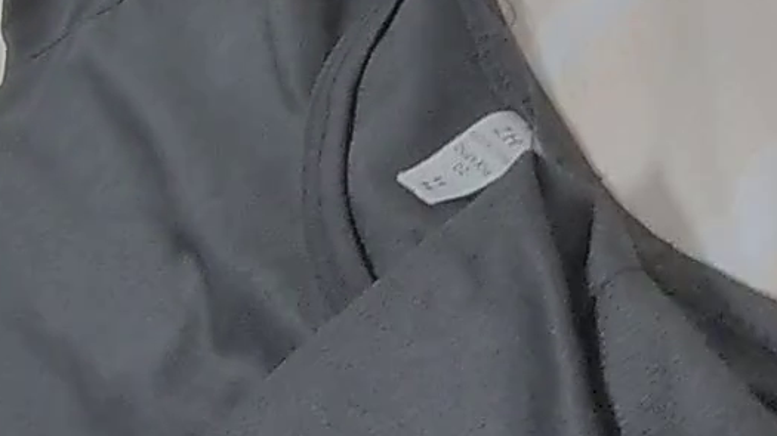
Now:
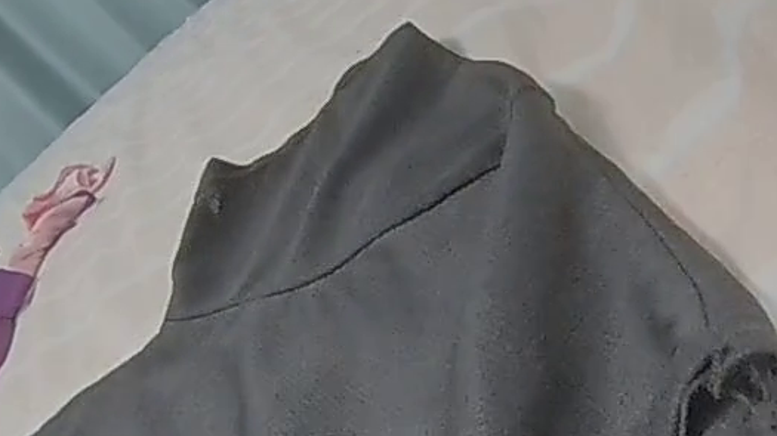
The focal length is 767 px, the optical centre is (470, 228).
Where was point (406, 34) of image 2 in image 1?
out of view
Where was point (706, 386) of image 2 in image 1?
out of view
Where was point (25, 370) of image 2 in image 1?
out of view
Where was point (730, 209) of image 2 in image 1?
out of view
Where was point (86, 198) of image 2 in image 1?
out of view
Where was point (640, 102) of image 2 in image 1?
out of view
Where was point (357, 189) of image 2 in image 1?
out of view
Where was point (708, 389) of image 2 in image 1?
out of view
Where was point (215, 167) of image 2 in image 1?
out of view
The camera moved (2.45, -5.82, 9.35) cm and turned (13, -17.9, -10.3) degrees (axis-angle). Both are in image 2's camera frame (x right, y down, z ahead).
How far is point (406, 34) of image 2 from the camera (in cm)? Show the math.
In image 1: out of view, so can't triangulate
Depth by eye ≈ 32.4 cm
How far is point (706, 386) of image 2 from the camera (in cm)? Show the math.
In image 1: out of view, so can't triangulate
Depth by eye ≈ 12.0 cm
